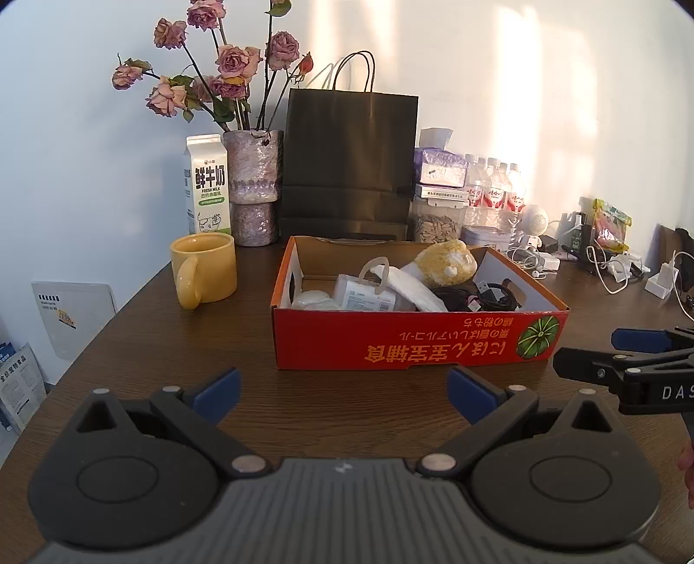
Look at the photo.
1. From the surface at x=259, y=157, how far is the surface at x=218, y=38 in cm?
~35.4 cm
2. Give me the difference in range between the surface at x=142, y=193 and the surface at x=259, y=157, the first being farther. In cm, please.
~12.0 cm
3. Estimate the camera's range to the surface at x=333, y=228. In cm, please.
~64.7 cm
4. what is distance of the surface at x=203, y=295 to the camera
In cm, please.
~41.5 cm
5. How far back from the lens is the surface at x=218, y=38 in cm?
~53.9 cm
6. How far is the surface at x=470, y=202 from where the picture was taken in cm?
~68.9 cm
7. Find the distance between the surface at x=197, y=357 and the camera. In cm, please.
~31.8 cm
